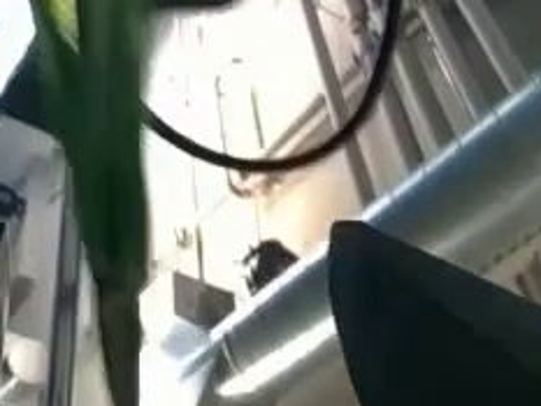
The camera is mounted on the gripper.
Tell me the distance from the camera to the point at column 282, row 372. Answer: about 2.52 meters
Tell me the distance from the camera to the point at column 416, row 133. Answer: about 2.69 meters
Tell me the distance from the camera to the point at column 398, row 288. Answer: about 0.09 meters
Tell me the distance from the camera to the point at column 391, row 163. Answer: about 2.75 meters
